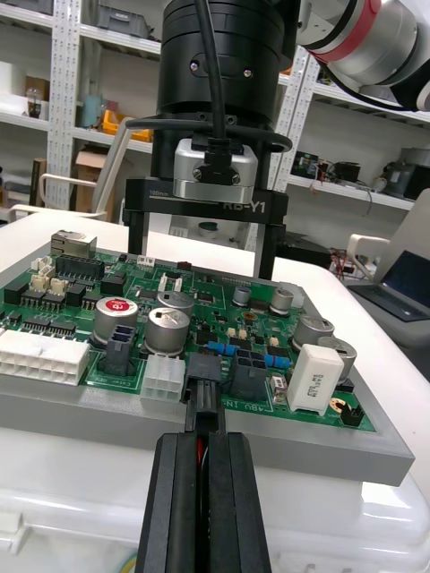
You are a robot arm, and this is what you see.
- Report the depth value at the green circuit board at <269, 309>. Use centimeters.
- It's 22.3 cm away.
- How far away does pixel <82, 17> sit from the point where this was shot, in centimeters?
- About 201.3 cm.
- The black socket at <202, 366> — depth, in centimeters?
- Roughly 13.2 cm from the viewpoint.
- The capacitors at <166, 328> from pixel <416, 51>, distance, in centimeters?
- I'd say 39.0 cm.
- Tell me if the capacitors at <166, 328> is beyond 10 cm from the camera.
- yes
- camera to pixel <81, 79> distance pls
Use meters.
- About 2.219 m.
